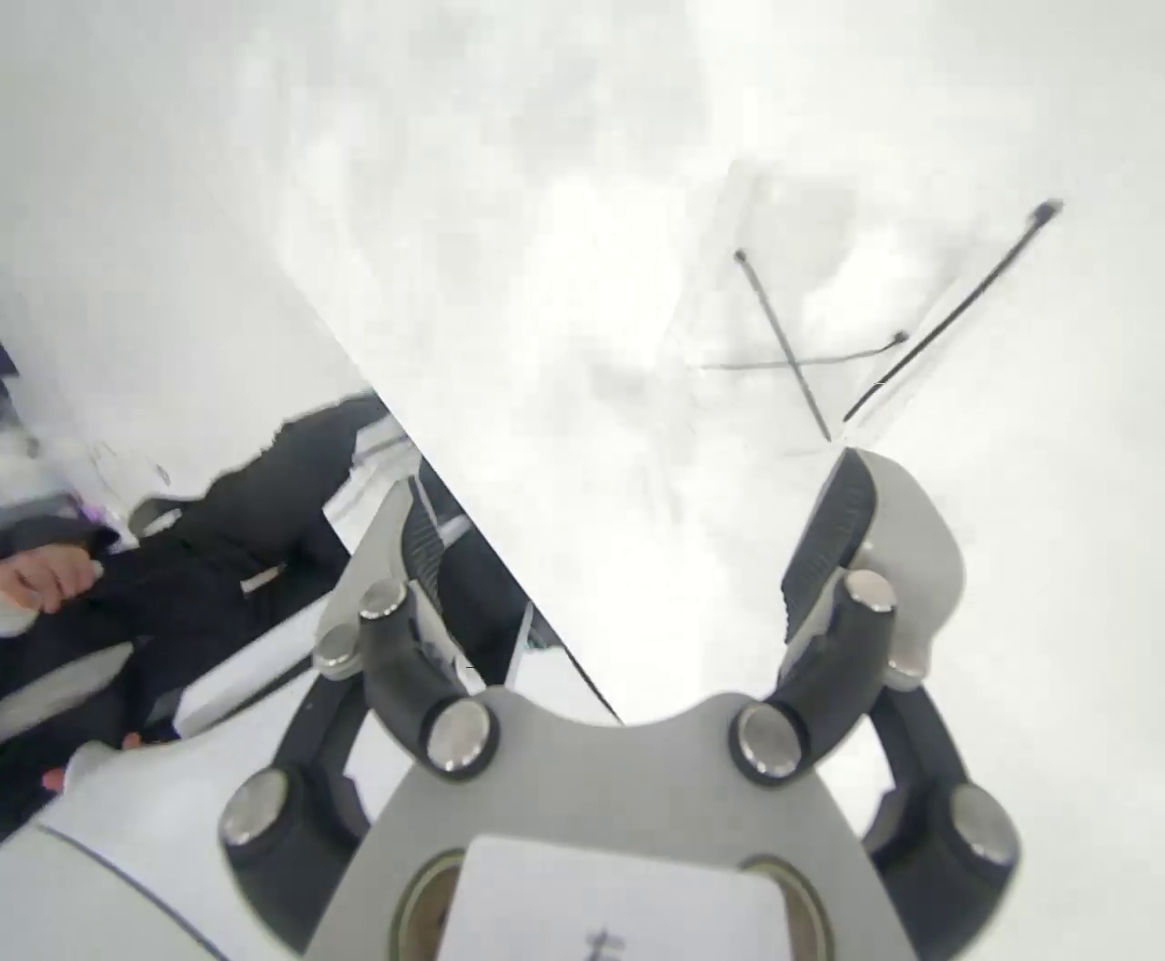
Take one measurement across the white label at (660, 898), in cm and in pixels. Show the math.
Actual span ≈ 3.6 cm
Edges: (454, 898), (782, 898)
Span in the image = 782 − 454 = 328 px
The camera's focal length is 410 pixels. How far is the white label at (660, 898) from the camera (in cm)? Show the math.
Distance = focal length × actual span / span in the image = 410 × 3.6 / 328 = 4.5 cm
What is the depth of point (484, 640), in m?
0.652
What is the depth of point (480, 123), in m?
0.209
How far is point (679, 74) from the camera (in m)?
0.168
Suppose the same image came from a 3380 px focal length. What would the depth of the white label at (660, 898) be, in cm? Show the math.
Distance = focal length × actual span / span in the image = 3380 × 3.6 / 328 = 37.1 cm
